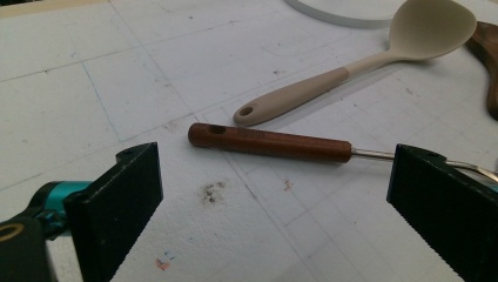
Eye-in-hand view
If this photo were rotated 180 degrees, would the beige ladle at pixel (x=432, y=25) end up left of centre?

yes

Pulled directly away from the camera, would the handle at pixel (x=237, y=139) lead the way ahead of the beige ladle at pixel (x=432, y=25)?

no

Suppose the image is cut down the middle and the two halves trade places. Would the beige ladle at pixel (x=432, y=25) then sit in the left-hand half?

yes

